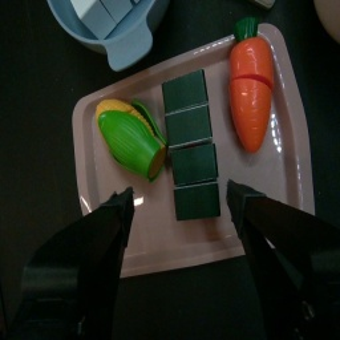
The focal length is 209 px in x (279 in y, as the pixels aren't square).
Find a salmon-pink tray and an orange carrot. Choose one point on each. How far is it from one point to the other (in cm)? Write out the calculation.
Salmon-pink tray: at (142, 223), depth ≈ 21.9 cm
Orange carrot: at (250, 83), depth ≈ 16.9 cm
Difference in the image plane ≈ 13.4 cm
Depth difference = 21.9 − 16.9 = 5.0 cm
Straight-line distance = √(difference in the image plane² + depth difference²) = √(13.4² + 5.0²) = 14.3 cm
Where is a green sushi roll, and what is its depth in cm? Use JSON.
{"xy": [129, 137], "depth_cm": 18.1}
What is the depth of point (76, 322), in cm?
6.9
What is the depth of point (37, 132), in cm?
24.8
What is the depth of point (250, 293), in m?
0.199
